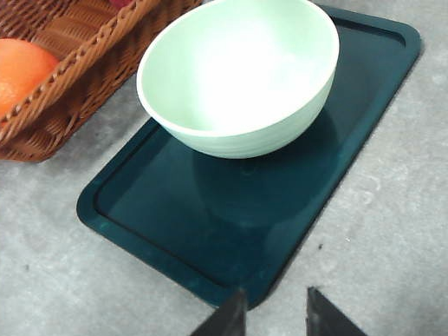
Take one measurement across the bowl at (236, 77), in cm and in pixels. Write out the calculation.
Actual size ≈ 12.4 cm
Edges: (137, 79), (332, 79)
Size in pixels = 332 - 137 = 195 px
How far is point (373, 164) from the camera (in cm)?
27.1
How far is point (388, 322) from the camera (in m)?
0.219
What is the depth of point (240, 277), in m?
0.240
